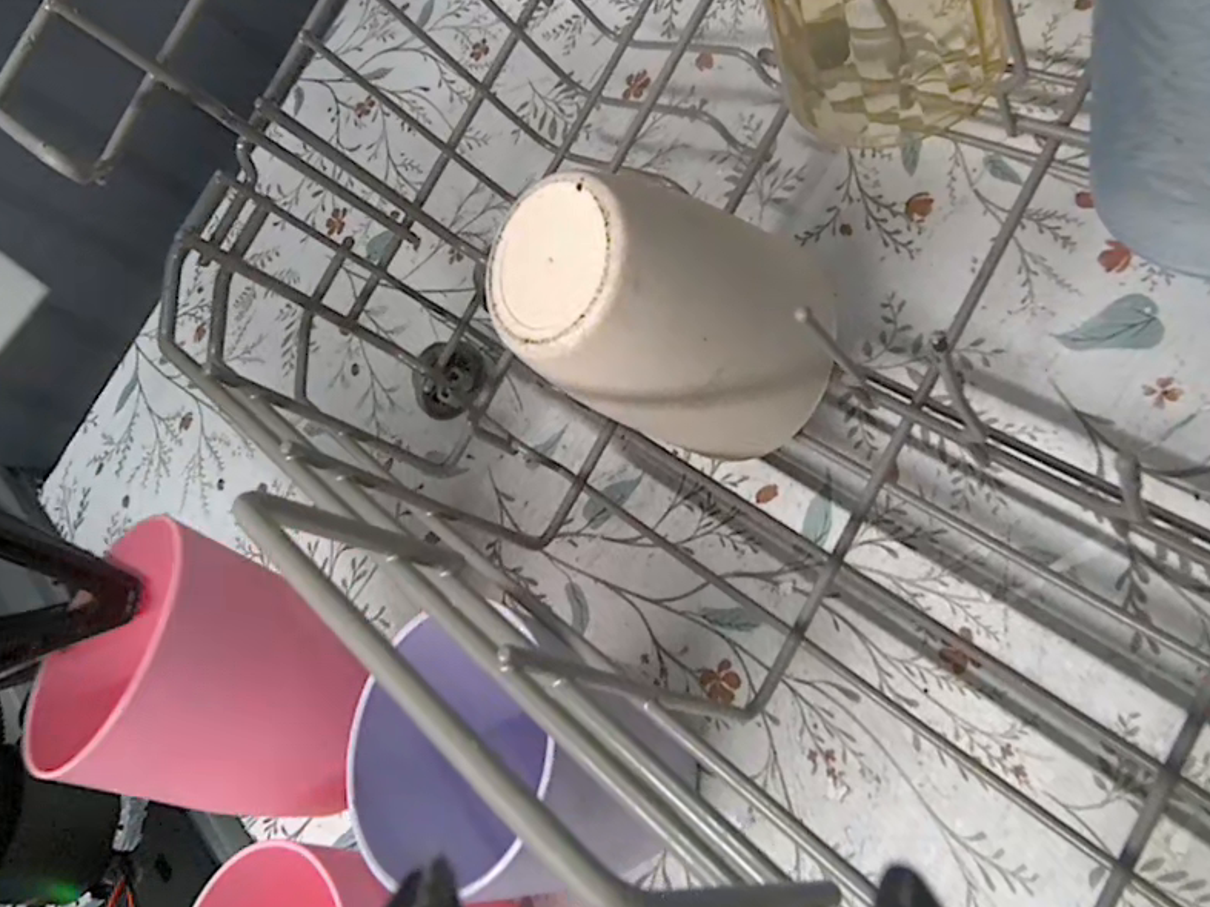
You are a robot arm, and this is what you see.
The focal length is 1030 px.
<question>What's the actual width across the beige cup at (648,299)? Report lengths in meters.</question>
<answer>My estimate is 0.065 meters.</answer>
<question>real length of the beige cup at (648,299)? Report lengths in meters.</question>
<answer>My estimate is 0.116 meters.</answer>
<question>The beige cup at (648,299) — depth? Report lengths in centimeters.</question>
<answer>That's 28.1 centimeters.</answer>
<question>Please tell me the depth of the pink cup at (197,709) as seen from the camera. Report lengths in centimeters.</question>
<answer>Around 32.5 centimeters.</answer>
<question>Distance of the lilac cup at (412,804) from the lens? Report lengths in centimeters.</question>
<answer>Approximately 32.2 centimeters.</answer>
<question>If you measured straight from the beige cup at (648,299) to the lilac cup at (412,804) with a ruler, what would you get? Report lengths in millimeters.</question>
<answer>Around 169 millimeters.</answer>
